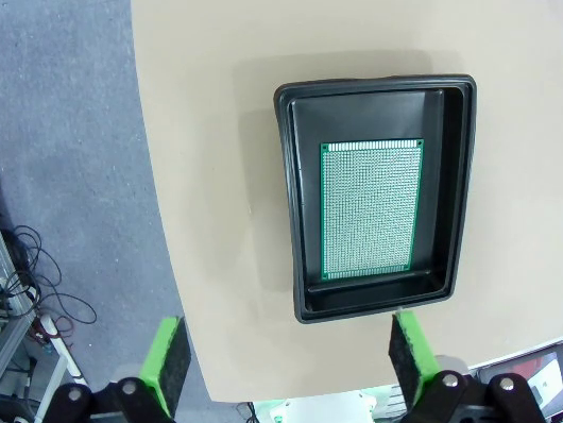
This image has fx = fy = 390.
Which one is farther, camera-wise: the spot at (427, 106) or the spot at (1, 136)?
Answer: the spot at (1, 136)
Camera distance of the spot at (271, 229)? (in cm)
Answer: 30.2 centimeters
What distance is the spot at (122, 193) from the camera at? (in cm)
Answer: 118.4 centimeters
Which is farther away in this picture, the spot at (353, 21) or the spot at (43, 17)?
Answer: the spot at (43, 17)
Estimate depth: the spot at (123, 206). (in cm)
Answer: 120.4 centimeters
Find the real distance, not the image one, between the spot at (1, 136) and the spot at (353, 21). (in cm)
Answer: 131.0 centimeters
